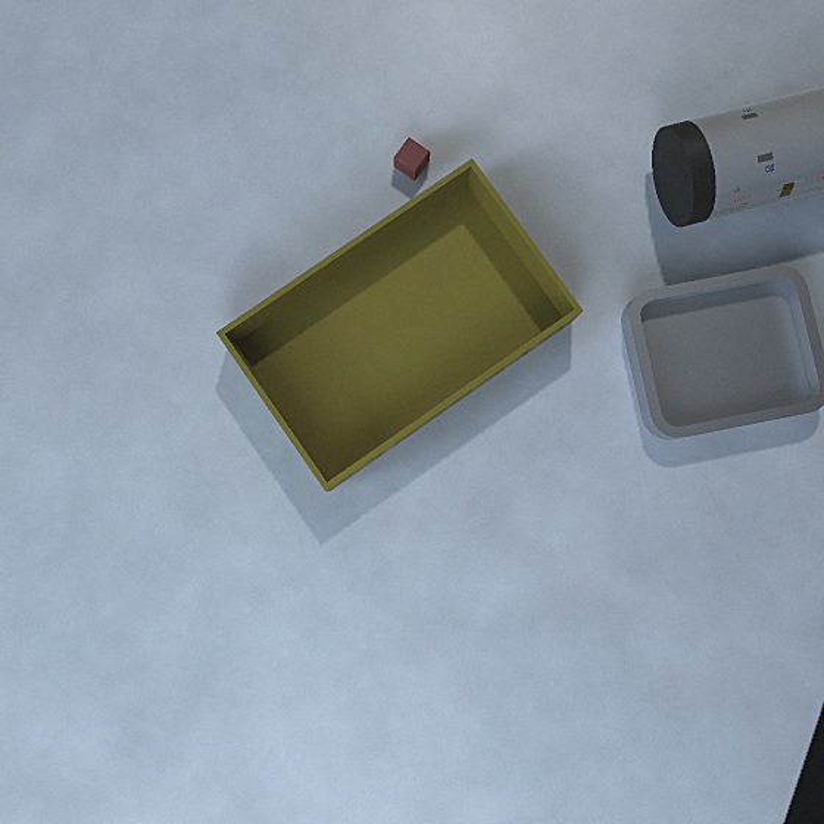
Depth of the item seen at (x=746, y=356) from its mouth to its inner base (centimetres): 1.3
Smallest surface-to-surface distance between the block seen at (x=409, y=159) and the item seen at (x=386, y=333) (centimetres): 2.0
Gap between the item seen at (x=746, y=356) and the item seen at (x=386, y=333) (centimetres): 3.5
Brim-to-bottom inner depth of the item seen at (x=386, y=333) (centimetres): 3.5
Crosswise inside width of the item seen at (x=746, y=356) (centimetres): 8.7
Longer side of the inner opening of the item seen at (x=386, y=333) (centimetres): 19.6
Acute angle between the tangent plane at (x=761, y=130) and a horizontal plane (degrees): 11
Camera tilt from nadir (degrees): 5
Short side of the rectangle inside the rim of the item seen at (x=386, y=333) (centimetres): 11.7
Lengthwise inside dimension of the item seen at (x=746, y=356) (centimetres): 10.8
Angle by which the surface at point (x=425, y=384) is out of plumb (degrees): 90
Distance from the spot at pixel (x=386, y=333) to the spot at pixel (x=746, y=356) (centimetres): 24.9
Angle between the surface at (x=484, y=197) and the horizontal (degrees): 87
